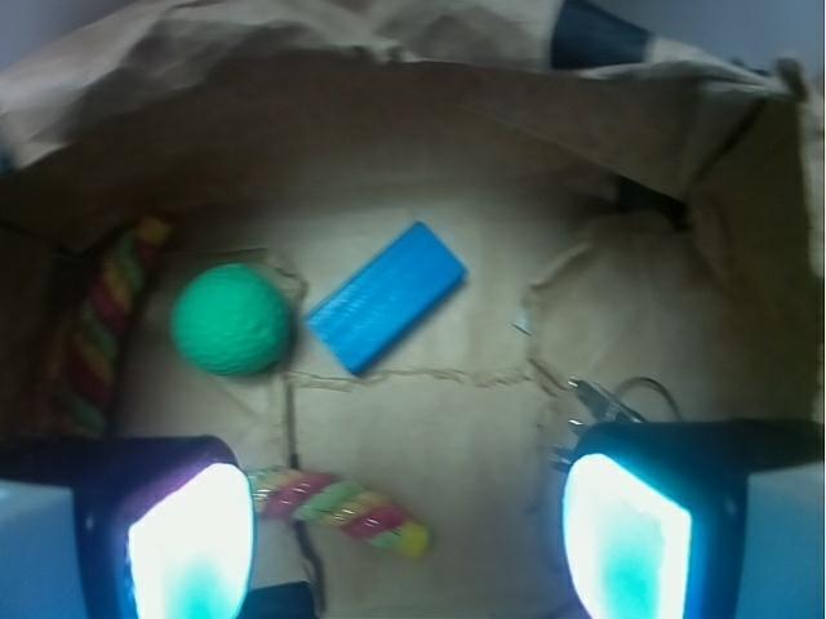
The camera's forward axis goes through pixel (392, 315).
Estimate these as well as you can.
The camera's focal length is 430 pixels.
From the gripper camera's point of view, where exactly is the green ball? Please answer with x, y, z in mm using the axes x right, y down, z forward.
(-54, 1, 143)
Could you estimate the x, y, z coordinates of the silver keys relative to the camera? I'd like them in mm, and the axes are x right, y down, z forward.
(89, 36, 174)
